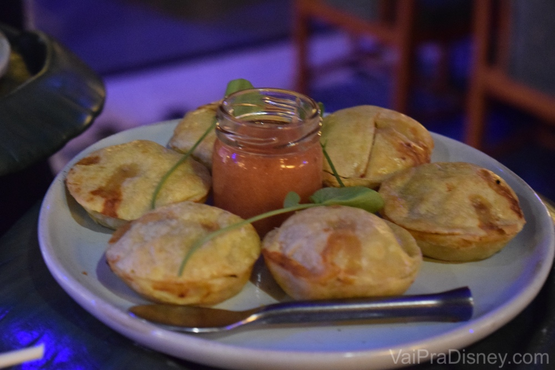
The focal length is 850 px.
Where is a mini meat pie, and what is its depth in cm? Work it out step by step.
Position in the image: (340, 254)
Edges: (262, 250), (421, 259)
Span in the image = √((421 - 262)² + (259 - 250)²) = 159 px
Actual span ≈ 6.1 cm
Depth = focal length · actual span / span in the image = 850 · 6.1 / 159 = 32.6 cm
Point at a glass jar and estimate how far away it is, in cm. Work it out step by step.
Position in the image: (265, 152)
Edges: (253, 224), (282, 89)
Span in the image = √((282 - 253)² + (224 - 89)²) = 138 px
Actual span ≈ 6.0 cm
Depth = focal length · actual span / span in the image = 850 · 6.0 / 138 = 37.0 cm
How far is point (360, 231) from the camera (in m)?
0.329
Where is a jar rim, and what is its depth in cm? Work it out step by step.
Position in the image: (270, 95)
Edges: (220, 103), (318, 105)
Span in the image = √((318 - 220)² + (105 - 103)²) = 98 px
Actual span ≈ 4.4 cm
Depth = focal length · actual span / span in the image = 850 · 4.4 / 98 = 38.2 cm
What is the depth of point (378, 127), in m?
0.412
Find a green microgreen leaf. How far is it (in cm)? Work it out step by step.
Position in the image: (349, 197)
Edges: (312, 194), (383, 201)
Span in the image = √((383 - 312)² + (201 - 194)²) = 71 px
Actual span ≈ 3.0 cm
Depth = focal length · actual span / span in the image = 850 · 3.0 / 71 = 35.9 cm
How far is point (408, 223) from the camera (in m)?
0.356
